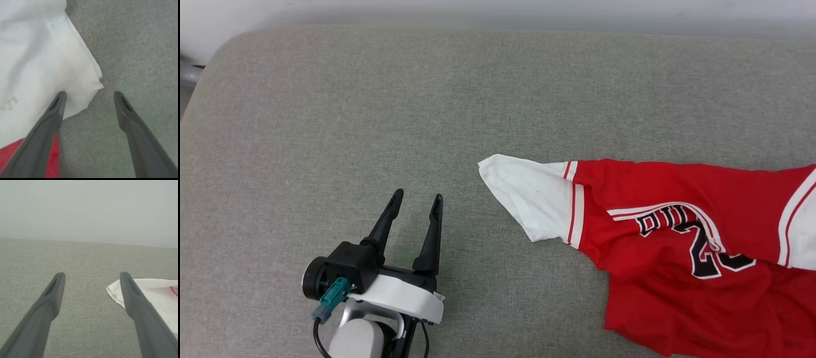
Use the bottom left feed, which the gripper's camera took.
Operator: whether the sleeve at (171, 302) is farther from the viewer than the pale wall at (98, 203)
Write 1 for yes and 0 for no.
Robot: 0
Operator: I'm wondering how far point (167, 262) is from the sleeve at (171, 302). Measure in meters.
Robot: 0.159
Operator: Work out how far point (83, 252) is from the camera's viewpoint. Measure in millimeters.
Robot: 344
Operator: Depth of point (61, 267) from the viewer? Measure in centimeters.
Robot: 27.6
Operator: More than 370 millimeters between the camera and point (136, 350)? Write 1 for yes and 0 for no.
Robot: 0
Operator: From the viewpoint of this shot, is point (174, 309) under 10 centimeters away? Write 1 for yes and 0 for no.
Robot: 0
